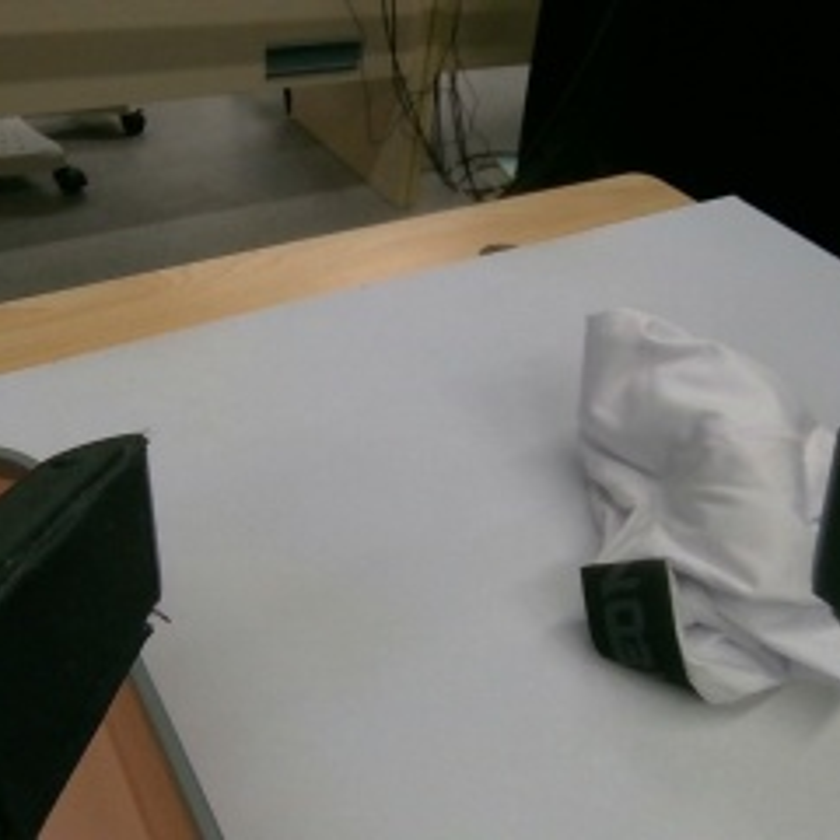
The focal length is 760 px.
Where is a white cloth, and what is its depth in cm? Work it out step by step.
Position in the image: (708, 453)
Edge pixels: (691, 339), (738, 696)
Size in pixels = √((738 - 691)² + (696 - 339)²) = 360 px
True size ≈ 16.0 cm
Distance = focal length × true size / size in pixels = 760 × 16.0 / 360 = 33.8 cm
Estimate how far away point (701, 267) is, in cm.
59.1
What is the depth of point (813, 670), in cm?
30.2
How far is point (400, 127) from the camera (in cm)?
173.1
